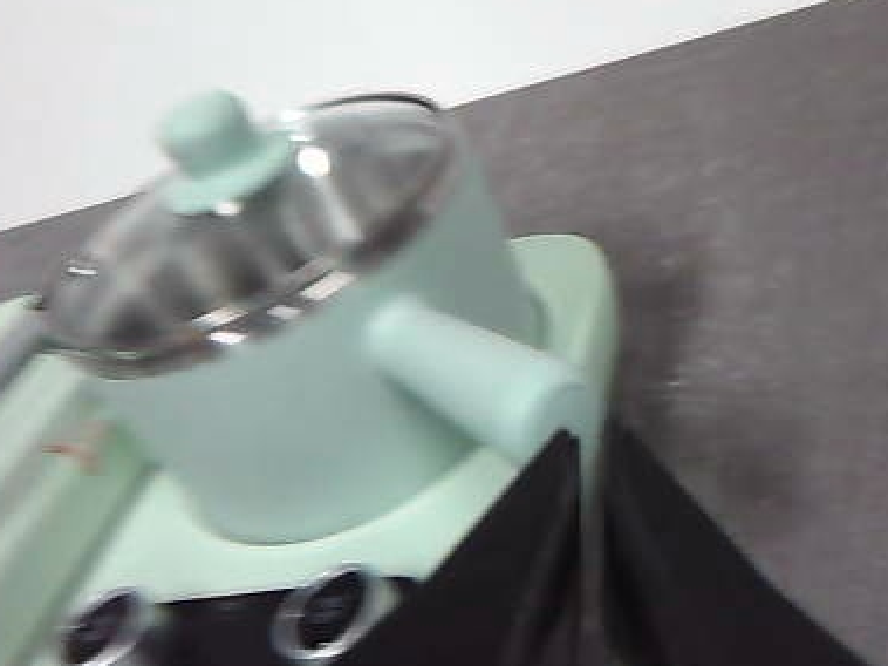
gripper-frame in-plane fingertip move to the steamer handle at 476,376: left 1.2in / down 3.1in
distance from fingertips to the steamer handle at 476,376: 6.9in
